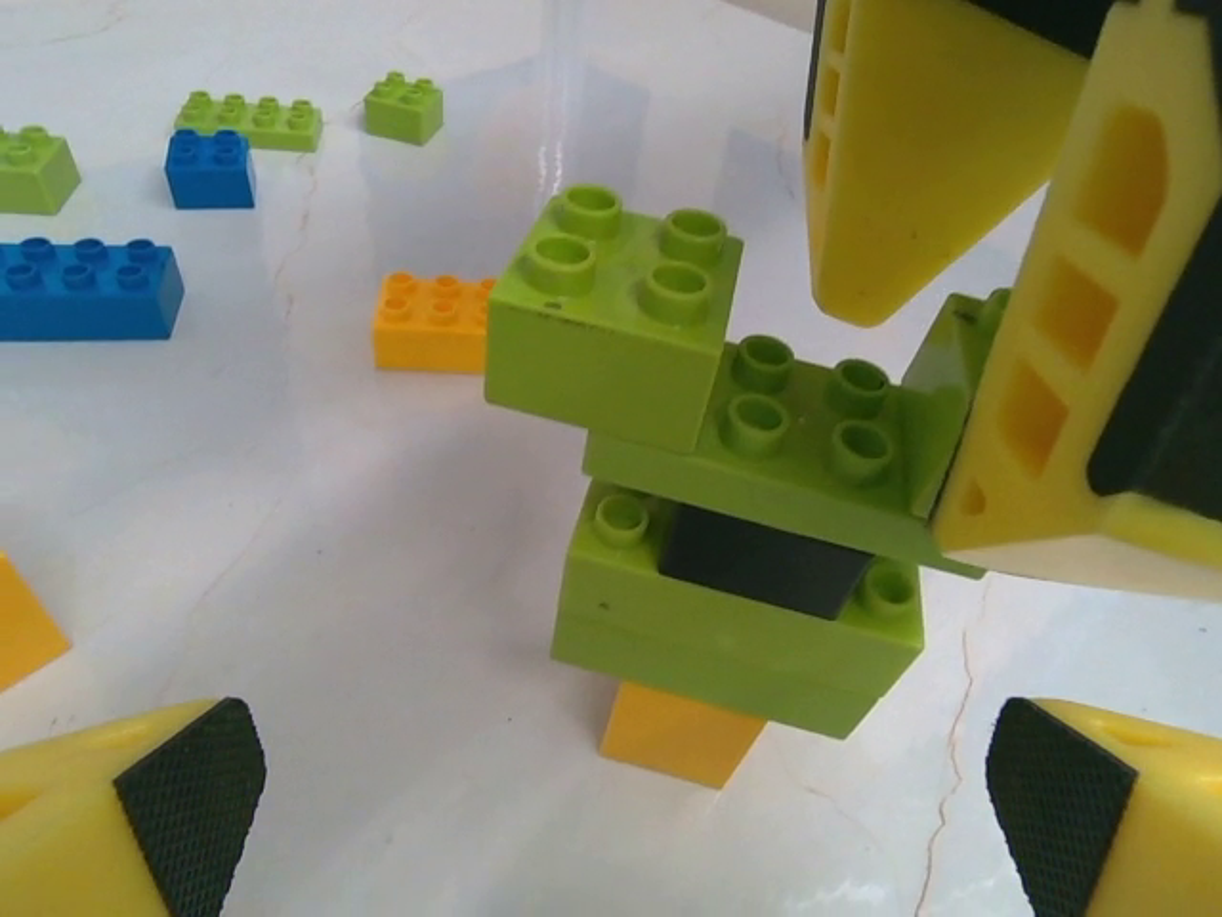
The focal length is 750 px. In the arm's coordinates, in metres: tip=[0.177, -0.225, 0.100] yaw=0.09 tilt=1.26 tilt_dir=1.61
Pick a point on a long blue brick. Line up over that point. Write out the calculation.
Long blue brick: at (86, 287)
Where the gripper would land: below the image
Offset right in the image ≈ -0.171 m
Offset up in the image ≈ 0.174 m
Image right, in the arm's axes = (cos(yaw), sin(yaw)) = (cos(0.09), sin(0.09)) = (0.996, 0.090)
Image up, in the arm's axes = (-sin(yaw), cos(yaw)) = (-0.090, 0.996)
Move = offset right × image right + offset up × image up = -0.171 × (0.996, 0.090) + 0.174 × (-0.090, 0.996) = (-0.186, 0.158) m
Target = tip + move = (0.177, -0.225) + (-0.186, 0.158) = (-0.009, -0.067) m
Length of the move = √((-0.186)² + 0.158²) = 0.244 m
Lined up before the move (within 0.02 m)? 0.244 ≥ 0.02, so no
